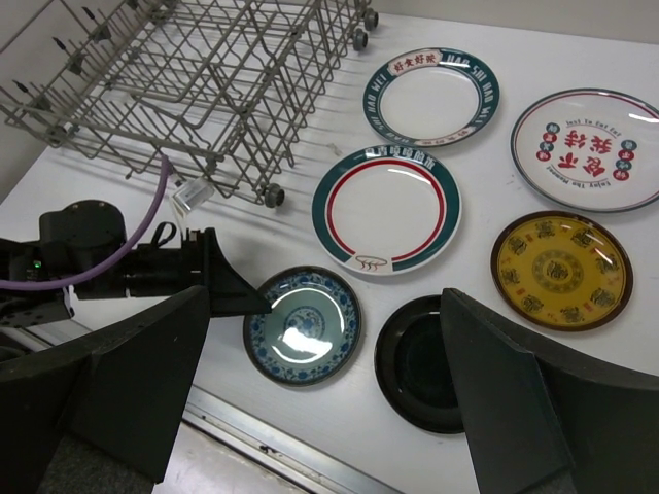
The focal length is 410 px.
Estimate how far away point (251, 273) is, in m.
0.557
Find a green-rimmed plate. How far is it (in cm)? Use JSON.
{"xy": [430, 97], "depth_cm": 61.9}
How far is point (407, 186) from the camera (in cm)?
55.9
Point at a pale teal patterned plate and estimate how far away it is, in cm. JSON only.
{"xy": [299, 344], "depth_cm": 50.2}
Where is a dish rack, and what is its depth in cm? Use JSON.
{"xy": [179, 66], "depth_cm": 76.7}
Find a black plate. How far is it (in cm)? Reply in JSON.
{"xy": [413, 371], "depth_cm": 45.9}
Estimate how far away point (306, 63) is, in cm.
68.7
